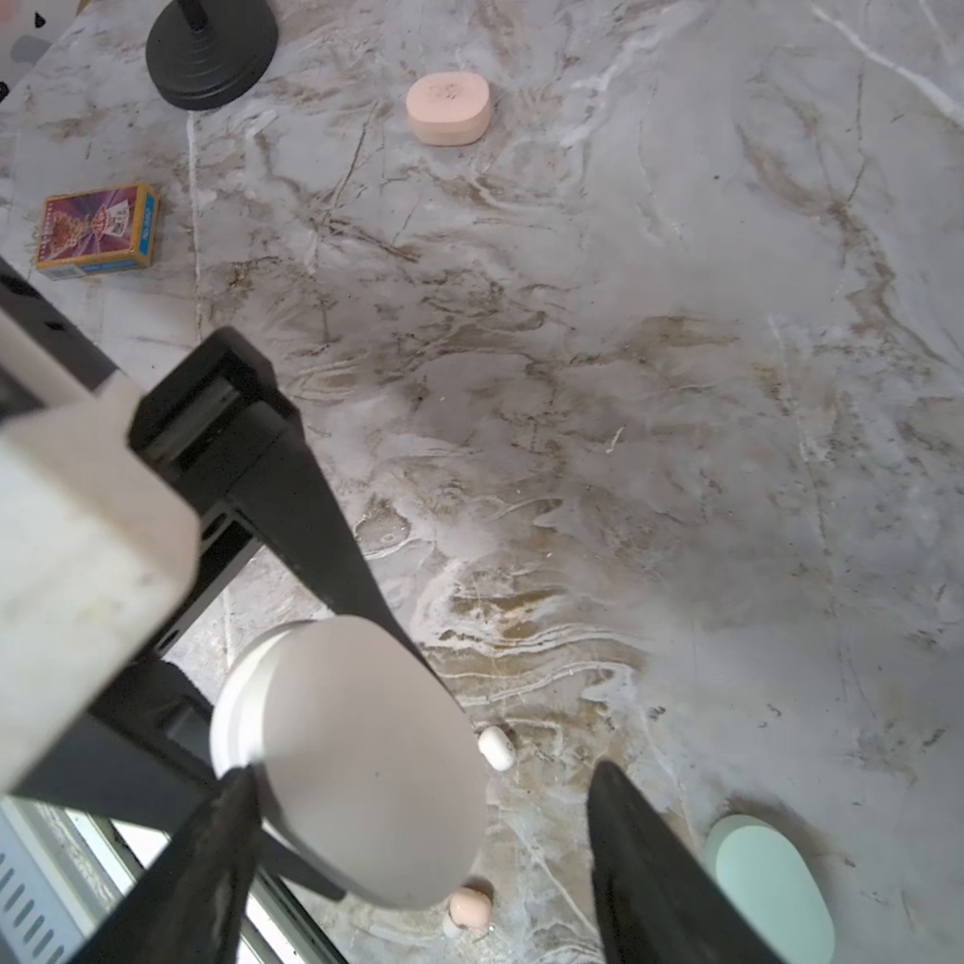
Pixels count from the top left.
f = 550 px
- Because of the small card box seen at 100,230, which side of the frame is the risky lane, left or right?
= left
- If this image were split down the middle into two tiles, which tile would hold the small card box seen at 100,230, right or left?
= left
